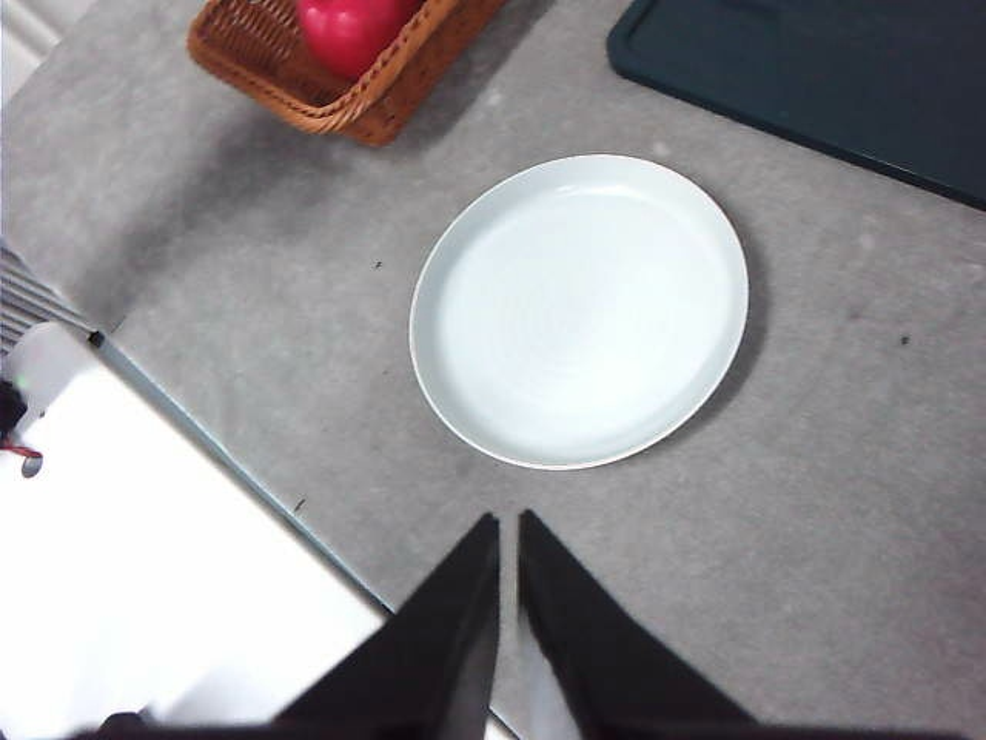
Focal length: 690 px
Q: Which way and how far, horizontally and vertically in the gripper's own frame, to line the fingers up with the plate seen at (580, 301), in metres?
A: 0.042 m right, 0.034 m down
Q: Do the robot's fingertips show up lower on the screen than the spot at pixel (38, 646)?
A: No
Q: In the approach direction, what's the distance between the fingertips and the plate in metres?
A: About 0.271 m
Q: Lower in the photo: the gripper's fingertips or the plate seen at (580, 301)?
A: The gripper's fingertips
